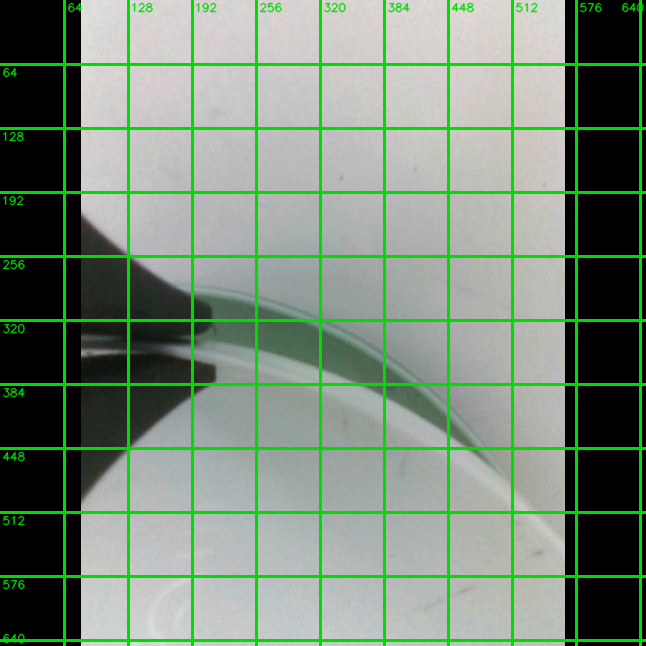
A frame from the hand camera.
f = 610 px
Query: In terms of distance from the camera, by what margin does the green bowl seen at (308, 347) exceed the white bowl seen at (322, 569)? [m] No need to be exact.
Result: 0.03
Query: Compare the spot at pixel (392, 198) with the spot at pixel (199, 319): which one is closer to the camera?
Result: spot at pixel (199, 319)
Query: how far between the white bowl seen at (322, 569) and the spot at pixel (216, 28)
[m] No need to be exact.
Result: 0.13
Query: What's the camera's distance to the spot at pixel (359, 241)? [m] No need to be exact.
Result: 0.16
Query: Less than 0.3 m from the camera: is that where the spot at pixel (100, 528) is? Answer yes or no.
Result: yes
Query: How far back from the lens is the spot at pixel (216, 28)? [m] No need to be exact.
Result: 0.15
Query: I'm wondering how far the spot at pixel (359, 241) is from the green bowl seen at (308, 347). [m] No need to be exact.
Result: 0.03
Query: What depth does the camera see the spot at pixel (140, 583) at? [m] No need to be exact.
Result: 0.15
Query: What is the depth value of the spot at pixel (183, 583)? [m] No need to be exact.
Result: 0.14
